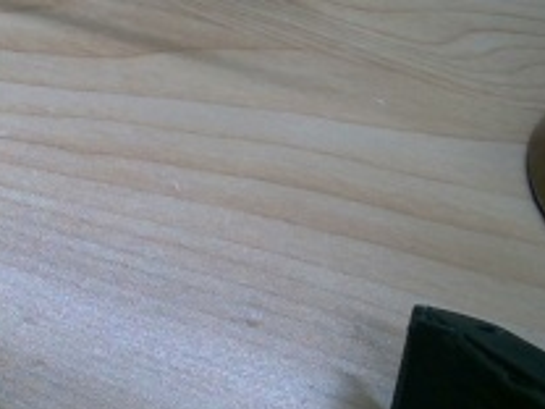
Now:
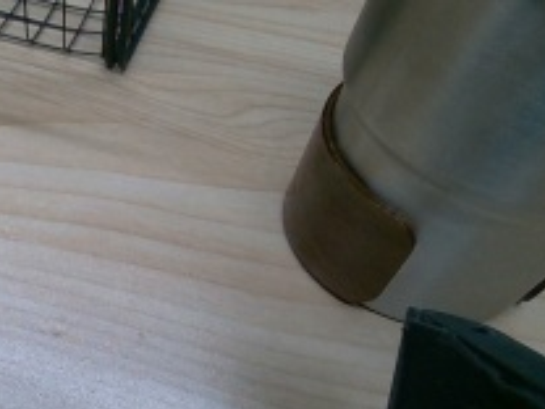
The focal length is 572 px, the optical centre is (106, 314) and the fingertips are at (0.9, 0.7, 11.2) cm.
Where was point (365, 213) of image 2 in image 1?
out of view
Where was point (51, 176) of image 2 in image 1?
[224, 119]
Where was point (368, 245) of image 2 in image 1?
out of view
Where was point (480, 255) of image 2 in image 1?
out of view
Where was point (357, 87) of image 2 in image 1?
out of view
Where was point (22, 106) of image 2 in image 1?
[179, 28]
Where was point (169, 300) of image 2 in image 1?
[388, 282]
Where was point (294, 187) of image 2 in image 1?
out of view
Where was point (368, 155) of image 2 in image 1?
out of view
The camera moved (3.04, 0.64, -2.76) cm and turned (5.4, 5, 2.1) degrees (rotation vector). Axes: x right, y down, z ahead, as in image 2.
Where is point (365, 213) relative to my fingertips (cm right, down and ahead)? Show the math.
Same point in image 1: out of view, so can't triangulate
Depth by eye ≈ 12.7 cm
Right of the camera = (x − centre x) × depth / focal length = (365 − 106) × 12.7 / 572 = 5.8 cm
Down from the camera = (y − centre y) × depth / focal length = (213 − 314) × 12.7 / 572 = -2.2 cm
From the fingertips = (right, down, depth) − fingertips = (5.8, -2.2, 12.7) − (0.9, 0.7, 11.2) = (4.9, -2.9, 1.5) cm
If I closed now, would that point be between the fingertips? no
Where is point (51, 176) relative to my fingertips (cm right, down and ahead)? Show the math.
Same point in image 1: (224, 119)
Lens distortion: small
Corrected for the turn = (224, 119) rotated by (-5.4, -5, -2.1) degrees = (164, 177)
Shift in x = 164 − 51 = 113 px
Pixels from centre = 164 − 106 = 58 px
Depth = (focal length × move right − pixels from centre × move ahead) / shift = (572 × 3.04 − 58 × (-2.76)) / 113 = (1738.88 − (-160.08)) / 113 = 1898.96 / 113 = 16.8 cm
Right of the camera = (x − centre x) × depth / focal length = (51 − 106) × 16.8 / 572 = -1.6 cm
Down from the camera = (y − centre y) × depth / focal length = (176 − 314) × 16.8 / 572 = -4.1 cm
From the fingertips = (right, down, depth) − fingertips = (-1.6, -4.1, 16.8) − (0.9, 0.7, 11.2) = (-2.5, -4.8, 5.6) cm
If I closed now, would that point be between the fingertips? no
